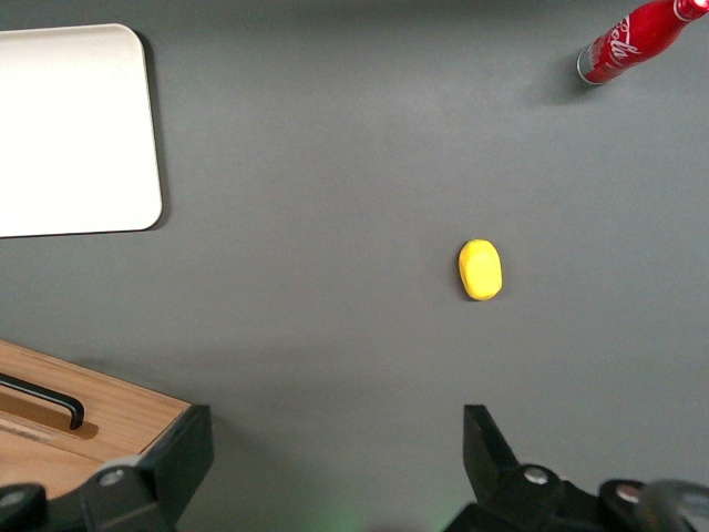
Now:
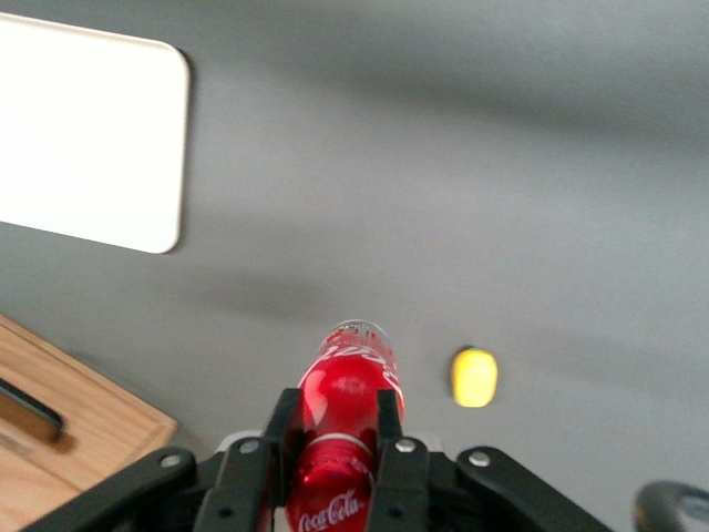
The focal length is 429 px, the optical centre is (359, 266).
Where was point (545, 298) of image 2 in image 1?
[526, 174]
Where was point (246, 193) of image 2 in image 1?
[220, 148]
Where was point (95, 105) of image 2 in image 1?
[61, 102]
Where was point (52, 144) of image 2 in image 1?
[26, 150]
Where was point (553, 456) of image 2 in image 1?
[582, 335]
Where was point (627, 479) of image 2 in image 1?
[661, 340]
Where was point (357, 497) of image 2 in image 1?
moved
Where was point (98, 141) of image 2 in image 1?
[69, 135]
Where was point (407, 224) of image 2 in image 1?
[377, 137]
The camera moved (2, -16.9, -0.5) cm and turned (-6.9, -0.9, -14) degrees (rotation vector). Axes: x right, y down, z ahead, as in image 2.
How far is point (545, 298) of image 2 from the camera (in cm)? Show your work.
Same point in image 1: (526, 174)
Lens distortion: small
With the camera's turn undone = (526, 174) rotated by (6.9, 0.9, 14) degrees = (563, 164)
Shift in y = 164 - 298 = -134 px
Pixels from centre = 164 - 266 = -102 px
Depth = (focal length × move down - pixels from centre × move ahead) / shift = (429 × (-16.9) - (-102) × (-0.5)) / (-134) = (-7250.1 - 51) / (-134) = -7301.1 / (-134) = 54.5 cm
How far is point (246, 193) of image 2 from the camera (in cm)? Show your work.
Same point in image 1: (220, 148)
Lens distortion: small
With the camera's turn undone = (220, 148) rotated by (6.9, 0.9, 14) degrees = (262, 60)
Shift in y = 60 - 193 = -133 px
Pixels from centre = 60 - 266 = -206 px
Depth = (focal length × move down - pixels from centre × move ahead) / shift = (429 × (-16.9) - (-206) × (-0.5)) / (-133) = (-7250.1 - 103) / (-133) = -7353.1 / (-133) = 55.3 cm
